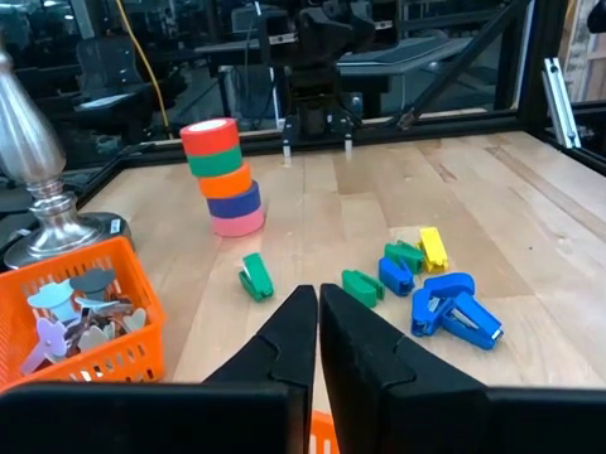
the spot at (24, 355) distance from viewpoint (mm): 291
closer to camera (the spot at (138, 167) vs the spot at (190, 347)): spot at (190, 347)
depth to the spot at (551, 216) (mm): 440
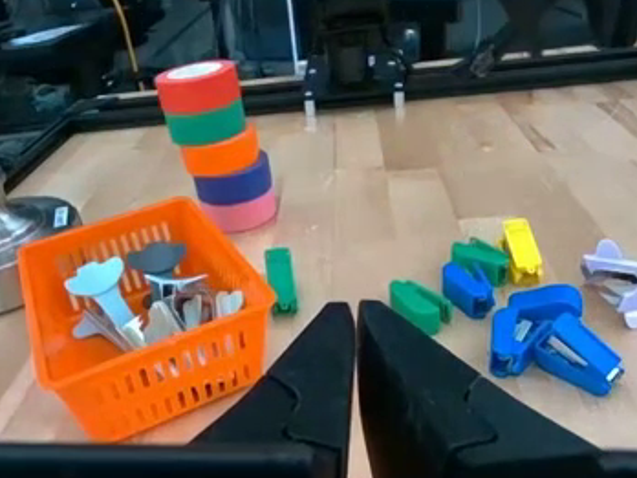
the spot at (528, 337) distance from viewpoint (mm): 301
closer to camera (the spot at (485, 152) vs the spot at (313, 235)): spot at (313, 235)
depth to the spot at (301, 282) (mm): 392
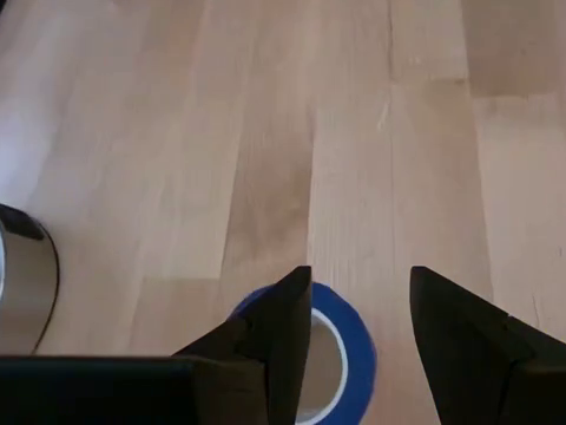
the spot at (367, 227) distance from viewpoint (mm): 200
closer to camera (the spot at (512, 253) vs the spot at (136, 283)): spot at (512, 253)
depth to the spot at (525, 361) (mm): 54
